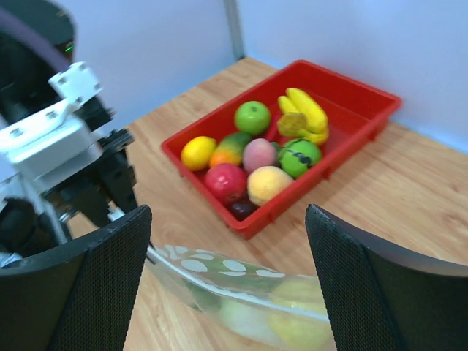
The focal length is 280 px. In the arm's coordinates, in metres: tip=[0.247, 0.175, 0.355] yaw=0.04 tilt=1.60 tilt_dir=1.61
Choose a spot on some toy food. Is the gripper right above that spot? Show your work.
Toy food: pixel (229, 150)
Where the gripper would land: (271, 347)
Gap right in the picture ≈ -0.050 m
Gap up in the picture ≈ 0.346 m
Picture right, in the arm's axes = (cos(yaw), sin(yaw)) = (cos(0.04), sin(0.04)) = (0.999, 0.040)
Picture up, in the arm's axes = (-sin(yaw), cos(yaw)) = (-0.040, 0.999)
Move = gap right × picture right + gap up × picture up = -0.050 × (0.999, 0.040) + 0.346 × (-0.040, 0.999) = (-0.064, 0.344) m
Goal = tip + move = (0.247, 0.175) + (-0.064, 0.344) = (0.183, 0.519) m
Distance to move = √((-0.064)² + 0.344²) = 0.350 m
Lined up (within 0.02 m)? 0.350 ≥ 0.02, so no
